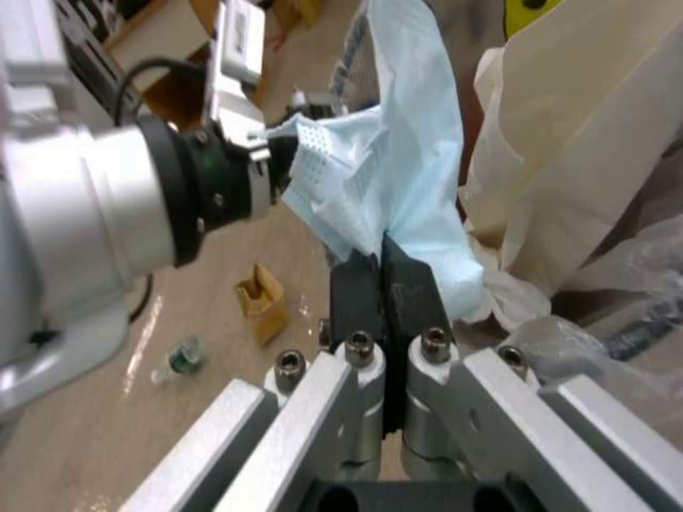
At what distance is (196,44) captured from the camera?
130.3 centimetres

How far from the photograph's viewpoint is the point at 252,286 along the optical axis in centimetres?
86.8

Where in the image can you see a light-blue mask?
[398,178]

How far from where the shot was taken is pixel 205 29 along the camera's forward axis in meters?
1.278
